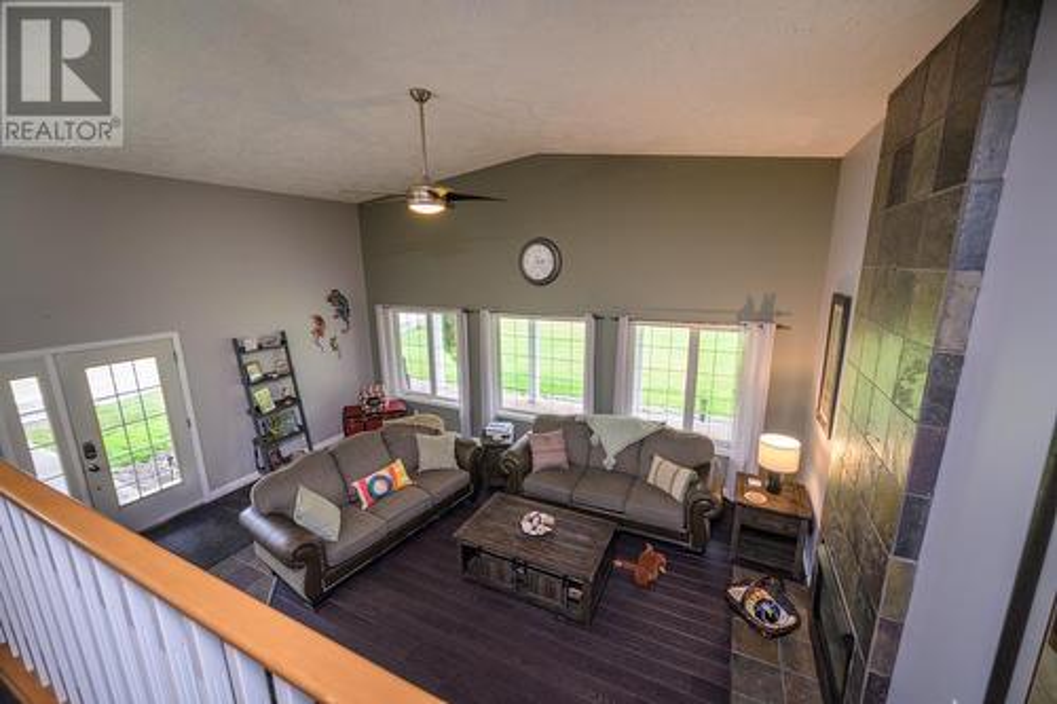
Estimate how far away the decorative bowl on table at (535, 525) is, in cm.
353.3
